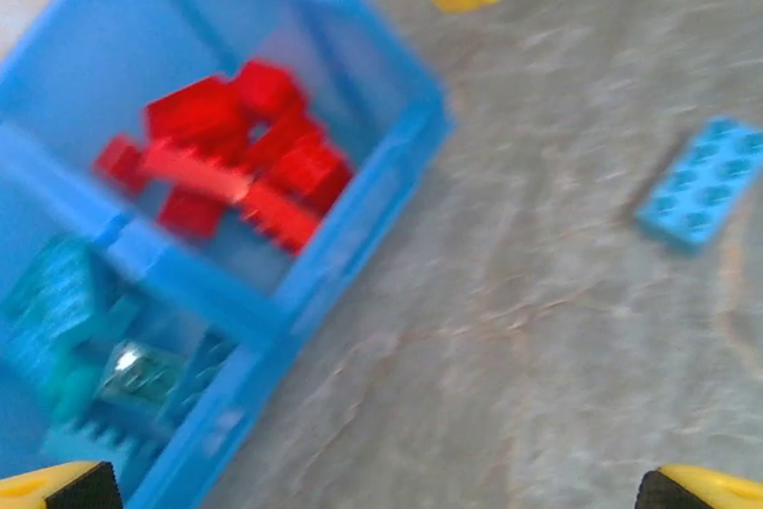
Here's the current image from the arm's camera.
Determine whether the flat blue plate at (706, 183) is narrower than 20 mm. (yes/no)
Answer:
no
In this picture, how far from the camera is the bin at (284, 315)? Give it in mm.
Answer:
approx. 260 mm
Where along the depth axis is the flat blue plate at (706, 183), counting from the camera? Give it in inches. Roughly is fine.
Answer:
approx. 10 in
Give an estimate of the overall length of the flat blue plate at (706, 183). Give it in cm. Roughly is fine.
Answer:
approx. 7 cm
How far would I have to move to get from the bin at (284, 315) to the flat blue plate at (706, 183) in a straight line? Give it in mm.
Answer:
approx. 211 mm
